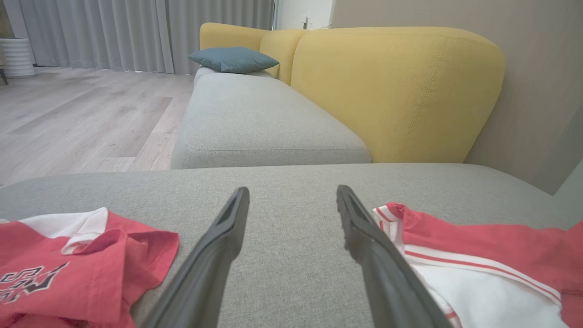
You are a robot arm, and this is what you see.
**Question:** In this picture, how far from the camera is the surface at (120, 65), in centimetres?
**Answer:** 288.4

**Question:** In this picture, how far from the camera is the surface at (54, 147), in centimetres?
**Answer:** 104.2

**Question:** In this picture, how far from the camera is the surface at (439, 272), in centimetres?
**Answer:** 20.5

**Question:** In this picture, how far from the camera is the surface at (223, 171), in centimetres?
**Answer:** 38.2

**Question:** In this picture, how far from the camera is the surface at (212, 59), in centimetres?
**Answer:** 145.0

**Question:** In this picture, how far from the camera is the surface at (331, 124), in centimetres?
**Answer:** 73.9

